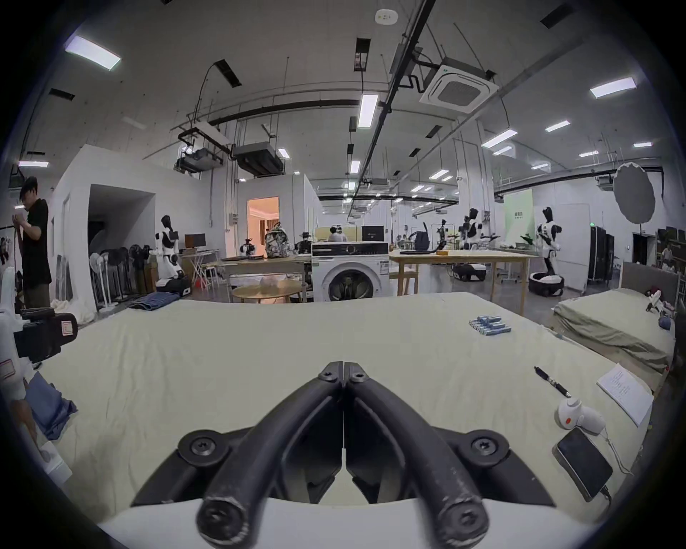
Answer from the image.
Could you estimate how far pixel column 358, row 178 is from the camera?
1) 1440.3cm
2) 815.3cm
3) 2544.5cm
2) 815.3cm
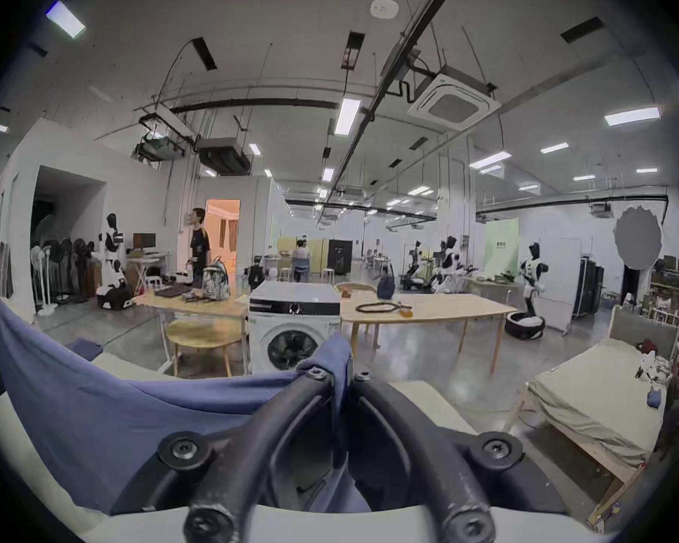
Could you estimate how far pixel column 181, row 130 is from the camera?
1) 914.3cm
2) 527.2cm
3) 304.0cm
3) 304.0cm
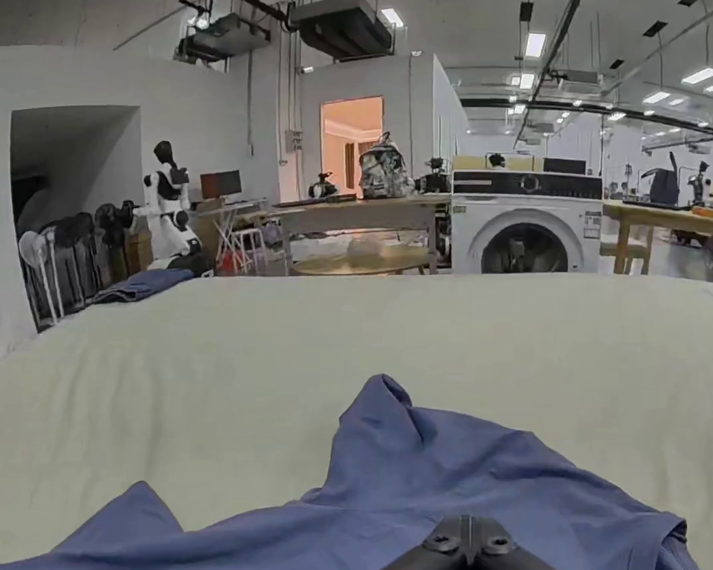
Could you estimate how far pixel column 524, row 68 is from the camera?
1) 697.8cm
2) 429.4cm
1) 697.8cm
